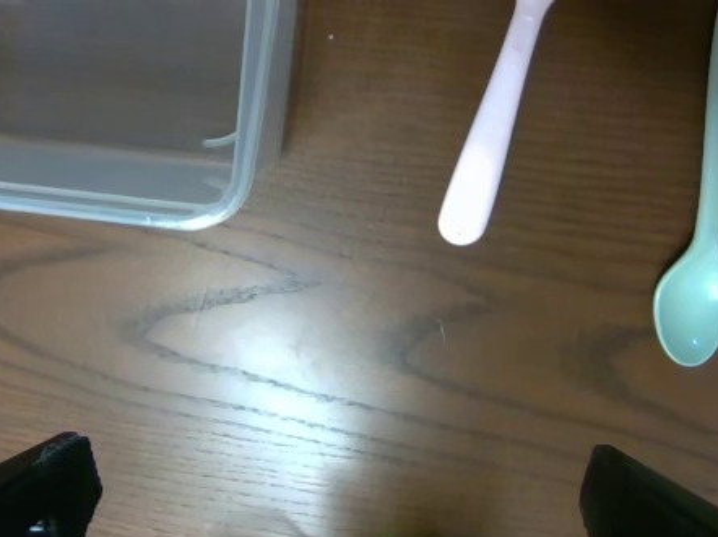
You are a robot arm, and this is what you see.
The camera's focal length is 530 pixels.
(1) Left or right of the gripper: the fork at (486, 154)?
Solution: For the fork at (486, 154), it's right.
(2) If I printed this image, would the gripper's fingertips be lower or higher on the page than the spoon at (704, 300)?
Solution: In the image, the gripper's fingertips appear lower than the spoon at (704, 300).
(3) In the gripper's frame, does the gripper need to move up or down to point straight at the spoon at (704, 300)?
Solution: In the gripper's frame, the vertical direction toward the spoon at (704, 300) is down.
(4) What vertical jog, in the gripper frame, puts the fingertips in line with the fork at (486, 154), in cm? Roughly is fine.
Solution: In the gripper frame, the vertical correction needed to align with the fork at (486, 154) is 3 cm up.
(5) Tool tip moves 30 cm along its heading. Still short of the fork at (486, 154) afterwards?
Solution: No.
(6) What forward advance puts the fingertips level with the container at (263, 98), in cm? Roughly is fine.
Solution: 18 cm more.
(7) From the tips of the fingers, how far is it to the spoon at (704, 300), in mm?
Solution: Looks like 219 mm.
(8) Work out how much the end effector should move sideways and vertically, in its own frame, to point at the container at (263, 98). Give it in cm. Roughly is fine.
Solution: Move 3 cm to the left and 5 cm up.
